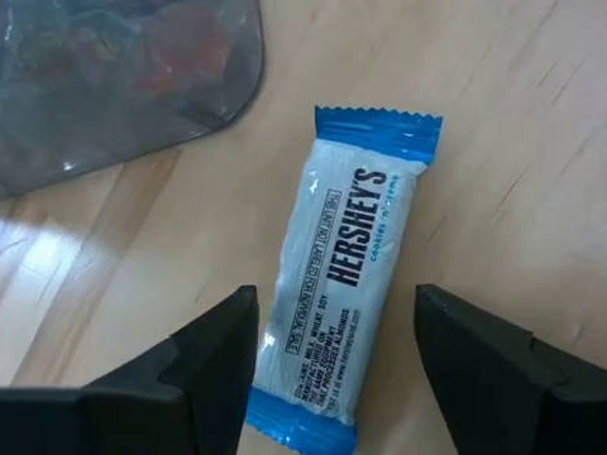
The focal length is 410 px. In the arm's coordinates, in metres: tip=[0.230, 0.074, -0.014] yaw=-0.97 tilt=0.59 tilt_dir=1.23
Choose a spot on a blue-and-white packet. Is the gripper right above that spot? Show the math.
Blue-and-white packet: pixel (348, 271)
Spot straight below the gripper: (339, 302)
Offset right in the picture ≈ 0.007 m
Offset up in the picture ≈ 0.009 m
Picture right, in the arm's axes = (cos(yaw), sin(yaw)) = (cos(-0.97), sin(-0.97)) = (0.565, -0.825)
Picture up, in the arm's axes = (-sin(yaw), cos(yaw)) = (0.825, 0.565)
Move = offset right · picture right + offset up · picture up = 0.007 · (0.565, -0.825) + 0.009 · (0.825, 0.565) = (0.011, -0.001) m
New position = tip + move = (0.230, 0.074) + (0.011, -0.001) = (0.241, 0.073) m
Length of the move = √(0.011² + (-0.001)²) = 0.011 m
Lined up (within 0.02 m)? 0.011 < 0.02, so yes
